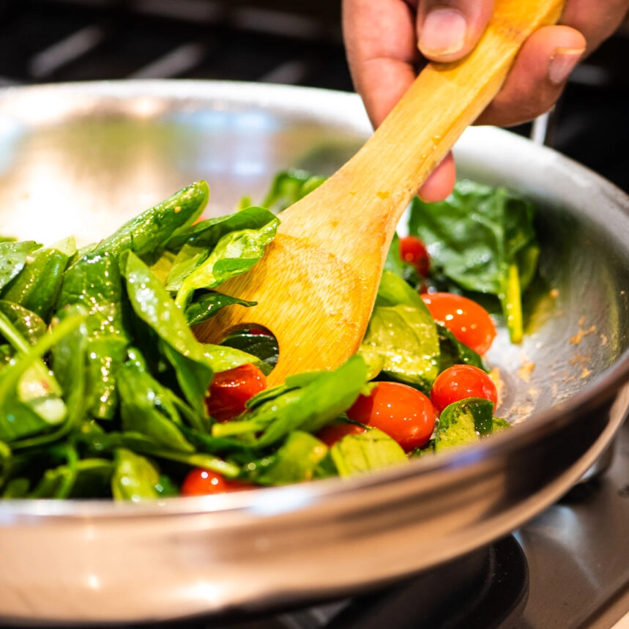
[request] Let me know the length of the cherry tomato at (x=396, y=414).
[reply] 2.9 centimeters
